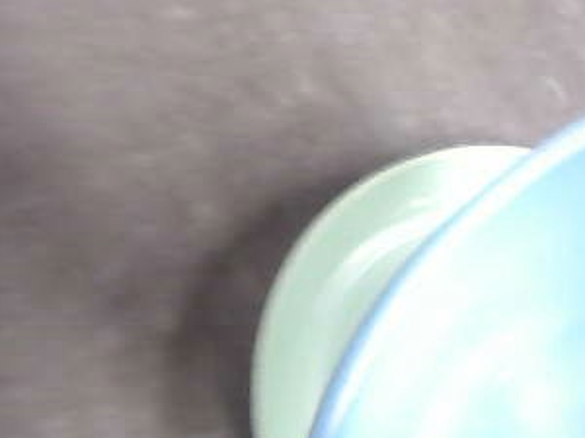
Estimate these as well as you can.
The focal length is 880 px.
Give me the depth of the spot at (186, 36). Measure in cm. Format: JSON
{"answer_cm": 35.4}
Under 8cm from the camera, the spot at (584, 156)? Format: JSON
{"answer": false}
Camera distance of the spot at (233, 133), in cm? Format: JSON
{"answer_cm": 34.2}
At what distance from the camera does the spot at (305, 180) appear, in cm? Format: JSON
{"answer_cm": 34.2}
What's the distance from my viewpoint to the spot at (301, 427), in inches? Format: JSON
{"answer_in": 11.4}
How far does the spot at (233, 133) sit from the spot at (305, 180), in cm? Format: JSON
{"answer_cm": 3.3}
